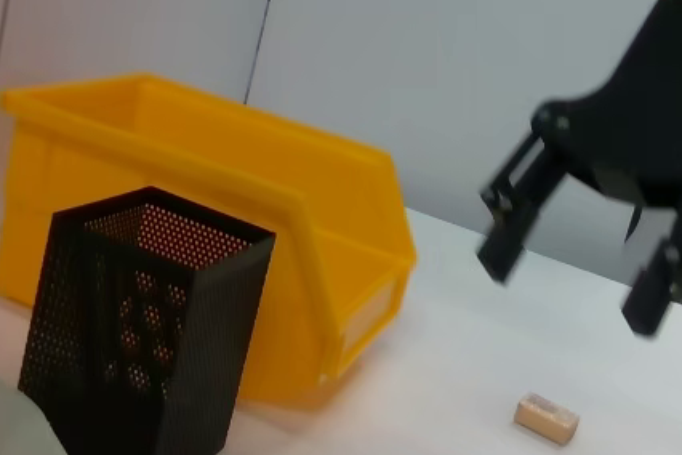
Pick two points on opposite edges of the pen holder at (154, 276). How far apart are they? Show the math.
Real size ~ 9.7 cm
Edges: (33, 311), (243, 362)
Apparent size = sqrt((243 - 33)**2 + (362 - 311)**2) = 216 px
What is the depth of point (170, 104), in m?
0.641
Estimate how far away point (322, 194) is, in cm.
61.4
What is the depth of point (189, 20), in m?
0.831
